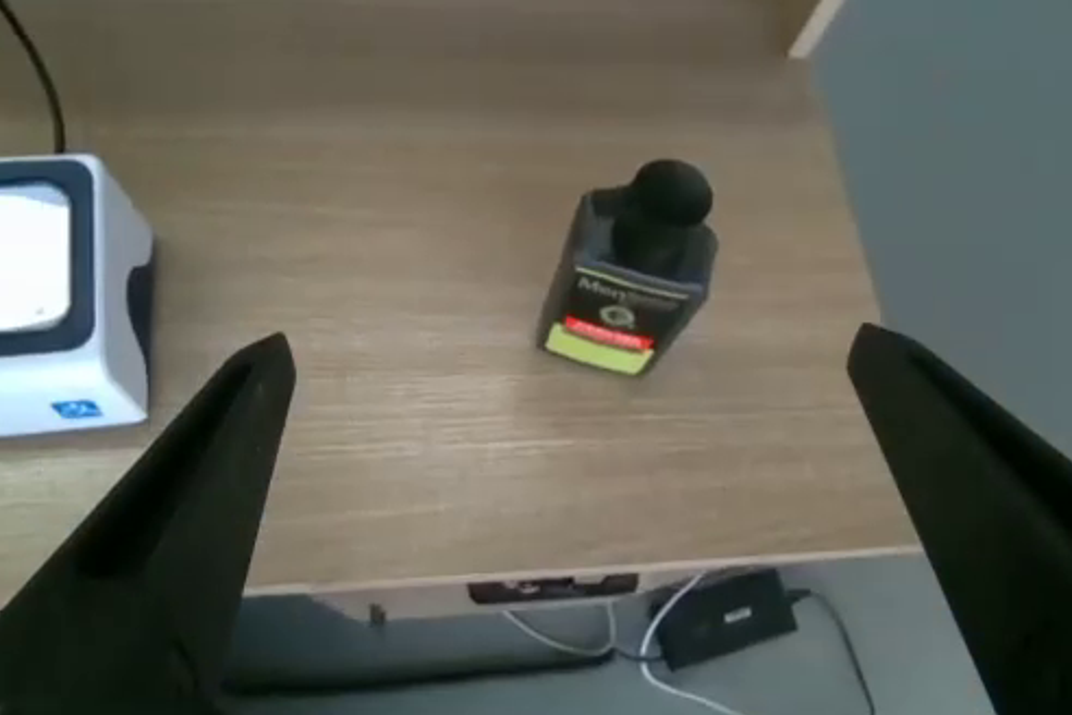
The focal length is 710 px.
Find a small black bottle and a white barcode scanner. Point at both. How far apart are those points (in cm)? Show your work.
Small black bottle: pixel (630, 284), depth ≈ 30.7 cm
White barcode scanner: pixel (3, 284), depth ≈ 30.4 cm
Offset in the image plane ≈ 27.1 cm
Depth offset = 30.7 − 30.4 = 0.3 cm
Distance = √(offset in the image plane² + depth offset²) = √(27.1² + 0.3²) = 27.1 cm
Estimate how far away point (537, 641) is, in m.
1.03
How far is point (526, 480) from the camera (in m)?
0.37
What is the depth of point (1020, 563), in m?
0.08
